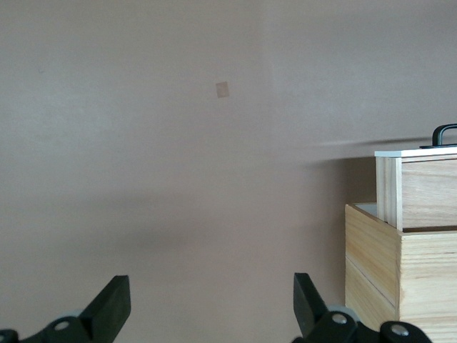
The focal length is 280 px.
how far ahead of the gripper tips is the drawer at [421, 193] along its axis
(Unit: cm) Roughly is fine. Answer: 26
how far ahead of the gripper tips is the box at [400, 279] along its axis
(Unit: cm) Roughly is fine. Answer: 22
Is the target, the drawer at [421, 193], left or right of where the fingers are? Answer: right
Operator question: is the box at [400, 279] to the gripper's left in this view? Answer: No
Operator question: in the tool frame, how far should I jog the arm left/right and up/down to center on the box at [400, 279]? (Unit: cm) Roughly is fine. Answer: 25 right, 10 down
